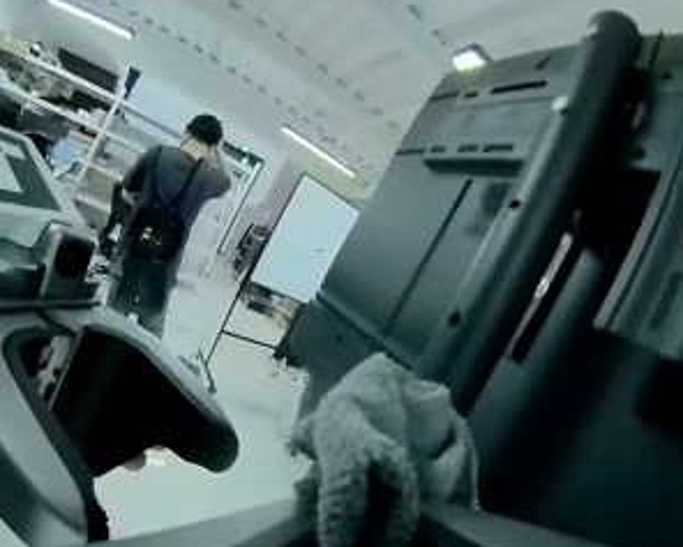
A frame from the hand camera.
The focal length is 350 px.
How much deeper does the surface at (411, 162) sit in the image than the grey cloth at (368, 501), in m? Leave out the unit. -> 0.57
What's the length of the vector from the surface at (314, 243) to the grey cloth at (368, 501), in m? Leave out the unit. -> 2.73
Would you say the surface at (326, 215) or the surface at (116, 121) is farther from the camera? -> surface at (116, 121)
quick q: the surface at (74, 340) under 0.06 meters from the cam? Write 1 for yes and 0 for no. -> 0
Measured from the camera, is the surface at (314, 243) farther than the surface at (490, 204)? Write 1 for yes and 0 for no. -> 1
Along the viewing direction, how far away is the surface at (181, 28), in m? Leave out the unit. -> 3.76
